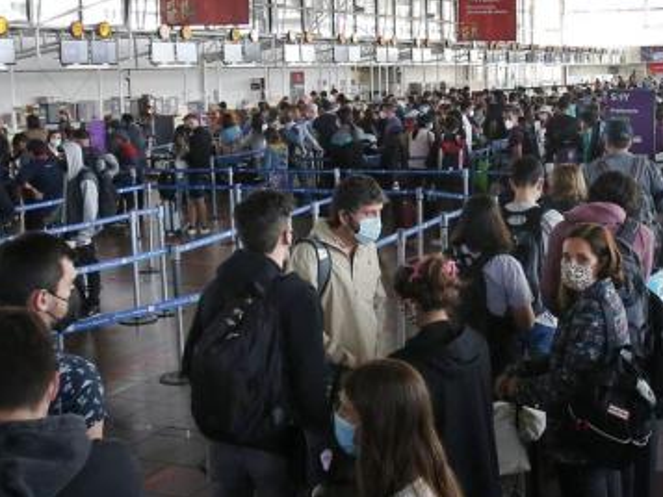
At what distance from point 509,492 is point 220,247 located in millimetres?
9730

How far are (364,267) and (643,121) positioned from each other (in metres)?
9.35

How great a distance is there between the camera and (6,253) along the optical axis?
2872 millimetres

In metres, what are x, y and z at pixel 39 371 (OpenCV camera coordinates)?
(-0.58, 0.24, 2.06)

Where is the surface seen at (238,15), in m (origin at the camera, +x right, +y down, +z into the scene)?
(-1.34, -3.37, 14.60)

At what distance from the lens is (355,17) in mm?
33407

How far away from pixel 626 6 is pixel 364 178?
194ft

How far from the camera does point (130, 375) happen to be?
25.2ft

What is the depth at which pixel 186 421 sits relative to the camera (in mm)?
6610

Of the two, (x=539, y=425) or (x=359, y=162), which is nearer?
(x=539, y=425)

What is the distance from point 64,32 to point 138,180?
556cm

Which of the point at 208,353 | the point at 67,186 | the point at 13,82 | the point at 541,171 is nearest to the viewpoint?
the point at 208,353

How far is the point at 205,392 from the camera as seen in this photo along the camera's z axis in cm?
334

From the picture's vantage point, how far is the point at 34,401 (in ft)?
6.75

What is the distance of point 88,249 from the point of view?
974 cm

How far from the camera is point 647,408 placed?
372 centimetres

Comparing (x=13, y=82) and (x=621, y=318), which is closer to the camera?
(x=621, y=318)

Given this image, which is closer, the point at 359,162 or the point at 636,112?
the point at 636,112

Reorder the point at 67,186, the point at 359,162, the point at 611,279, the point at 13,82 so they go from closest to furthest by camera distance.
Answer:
the point at 611,279 < the point at 67,186 < the point at 359,162 < the point at 13,82

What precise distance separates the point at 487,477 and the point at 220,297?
1051mm

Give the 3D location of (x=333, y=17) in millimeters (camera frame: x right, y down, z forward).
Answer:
(56, -7167, 31266)

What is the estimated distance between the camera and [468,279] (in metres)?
4.61

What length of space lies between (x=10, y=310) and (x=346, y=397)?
821 mm
